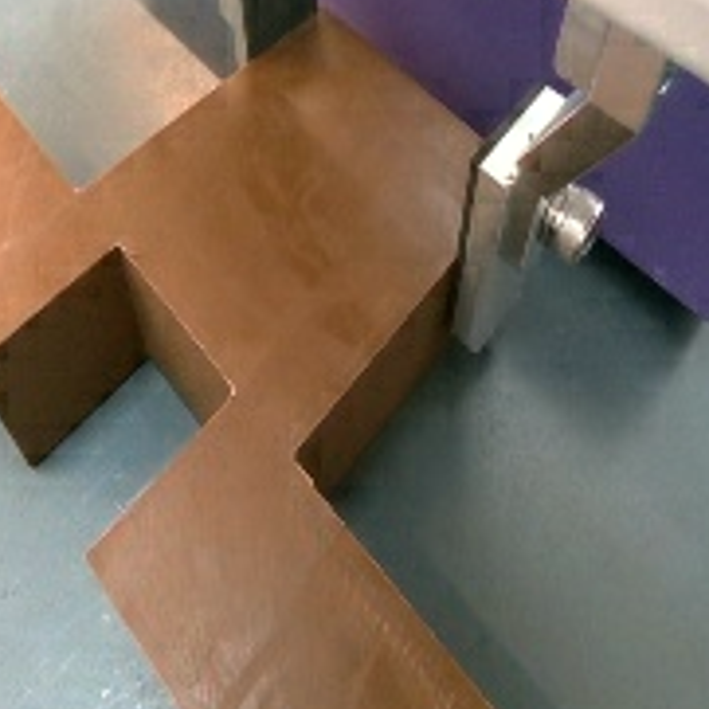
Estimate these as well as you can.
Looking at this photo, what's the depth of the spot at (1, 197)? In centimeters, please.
about 11.5 centimeters
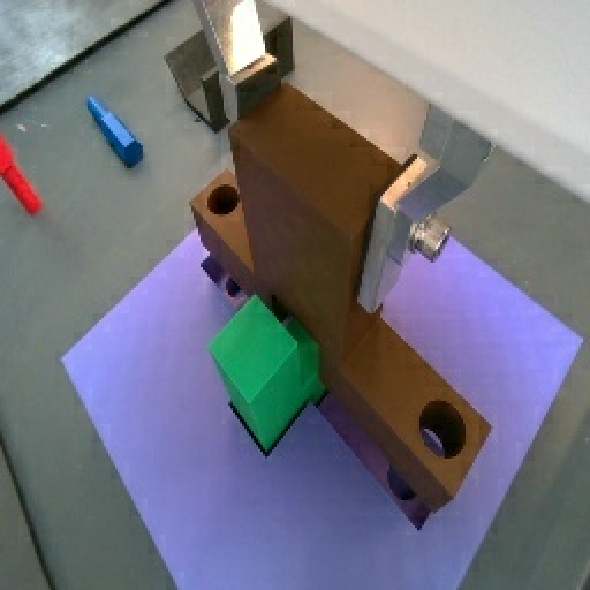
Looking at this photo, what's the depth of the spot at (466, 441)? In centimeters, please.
about 15.9 centimeters
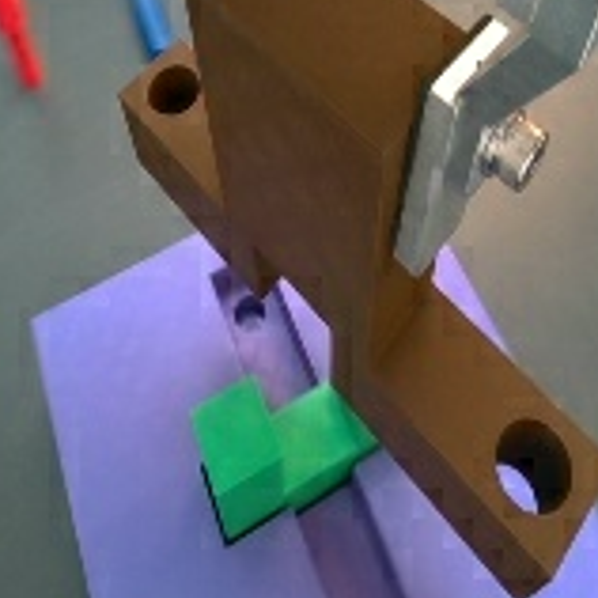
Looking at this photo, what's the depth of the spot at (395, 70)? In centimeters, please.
about 12.8 centimeters
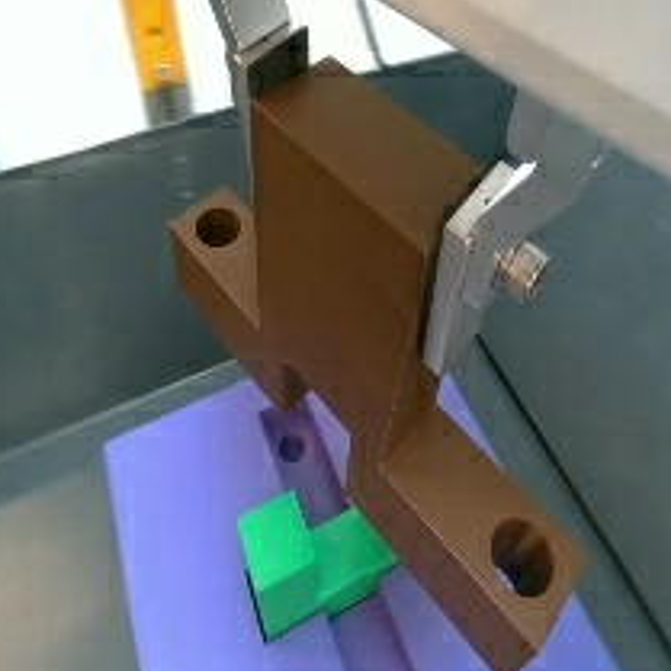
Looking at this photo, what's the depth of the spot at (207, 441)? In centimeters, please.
about 32.3 centimeters
